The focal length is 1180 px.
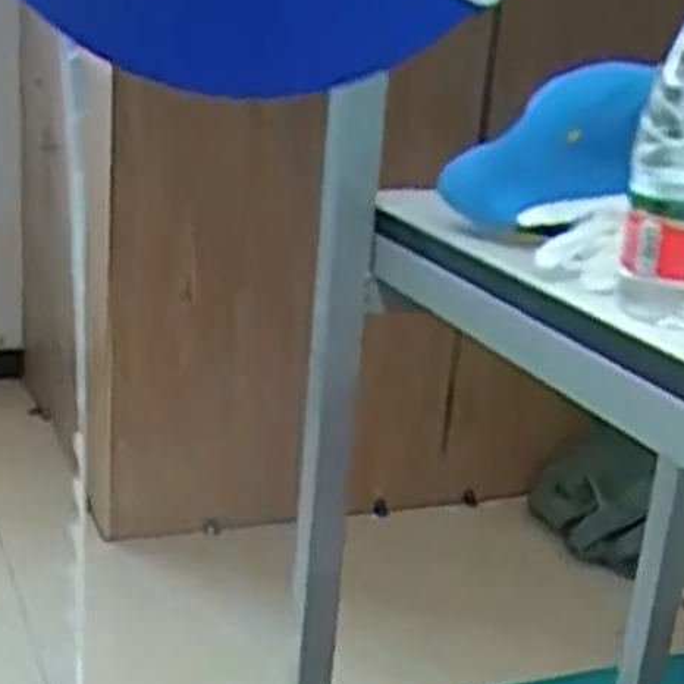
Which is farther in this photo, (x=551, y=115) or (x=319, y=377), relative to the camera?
(x=319, y=377)

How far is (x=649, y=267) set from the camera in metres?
0.56

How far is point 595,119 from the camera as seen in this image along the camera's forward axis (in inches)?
27.01

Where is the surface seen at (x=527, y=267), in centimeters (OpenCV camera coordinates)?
(9.9, -3.9, 63.6)

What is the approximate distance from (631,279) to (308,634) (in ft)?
1.57

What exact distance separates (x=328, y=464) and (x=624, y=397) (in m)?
0.22

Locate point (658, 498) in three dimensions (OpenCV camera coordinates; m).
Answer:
(0.257, 0.127, 0.953)

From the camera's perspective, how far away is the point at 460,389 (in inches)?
112.74

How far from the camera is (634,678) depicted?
1.02 metres

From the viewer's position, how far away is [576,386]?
31.50 inches

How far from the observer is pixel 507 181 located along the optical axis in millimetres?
698

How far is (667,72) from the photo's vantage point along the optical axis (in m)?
0.53

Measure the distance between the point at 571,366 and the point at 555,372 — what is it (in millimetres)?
14

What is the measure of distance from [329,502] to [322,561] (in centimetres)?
5.3

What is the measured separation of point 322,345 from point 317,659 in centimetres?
28.2

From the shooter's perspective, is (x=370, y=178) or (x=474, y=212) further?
(x=370, y=178)

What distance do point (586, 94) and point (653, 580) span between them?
47.1 cm

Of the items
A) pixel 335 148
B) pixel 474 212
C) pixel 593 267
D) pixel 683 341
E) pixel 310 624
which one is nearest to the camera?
pixel 683 341

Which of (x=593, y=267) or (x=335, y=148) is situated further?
(x=335, y=148)

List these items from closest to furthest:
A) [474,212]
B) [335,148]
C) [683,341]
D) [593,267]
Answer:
[683,341] < [593,267] < [474,212] < [335,148]

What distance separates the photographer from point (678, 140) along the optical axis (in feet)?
1.76

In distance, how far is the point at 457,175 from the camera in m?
0.70

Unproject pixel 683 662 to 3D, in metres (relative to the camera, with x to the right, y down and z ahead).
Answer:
(0.333, 0.313, 1.137)
